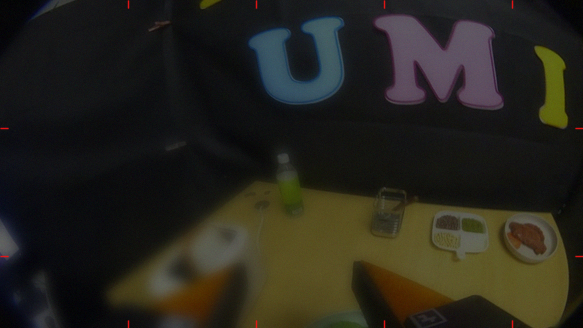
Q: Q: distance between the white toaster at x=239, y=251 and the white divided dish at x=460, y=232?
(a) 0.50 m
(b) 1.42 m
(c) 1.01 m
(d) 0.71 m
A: (a) 0.50 m
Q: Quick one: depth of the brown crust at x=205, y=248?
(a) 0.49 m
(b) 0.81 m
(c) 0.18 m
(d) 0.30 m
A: (d) 0.30 m
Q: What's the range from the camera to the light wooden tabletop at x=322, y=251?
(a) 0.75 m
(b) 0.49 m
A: (b) 0.49 m
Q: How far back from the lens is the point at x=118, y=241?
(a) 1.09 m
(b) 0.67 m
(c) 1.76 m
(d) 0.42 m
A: (b) 0.67 m
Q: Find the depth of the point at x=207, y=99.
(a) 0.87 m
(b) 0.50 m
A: (a) 0.87 m
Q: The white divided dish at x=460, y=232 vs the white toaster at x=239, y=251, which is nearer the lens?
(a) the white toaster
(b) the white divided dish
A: (a) the white toaster
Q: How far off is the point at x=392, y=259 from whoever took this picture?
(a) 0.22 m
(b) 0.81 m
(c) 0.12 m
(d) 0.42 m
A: (d) 0.42 m
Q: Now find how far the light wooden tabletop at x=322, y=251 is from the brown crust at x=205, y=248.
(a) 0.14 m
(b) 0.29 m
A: (b) 0.29 m
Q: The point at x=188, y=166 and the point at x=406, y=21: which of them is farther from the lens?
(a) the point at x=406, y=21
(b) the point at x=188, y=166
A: (b) the point at x=188, y=166
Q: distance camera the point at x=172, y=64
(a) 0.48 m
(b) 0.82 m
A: (b) 0.82 m
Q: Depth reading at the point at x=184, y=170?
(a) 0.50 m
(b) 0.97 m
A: (b) 0.97 m
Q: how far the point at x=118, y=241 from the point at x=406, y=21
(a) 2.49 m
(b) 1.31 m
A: (b) 1.31 m
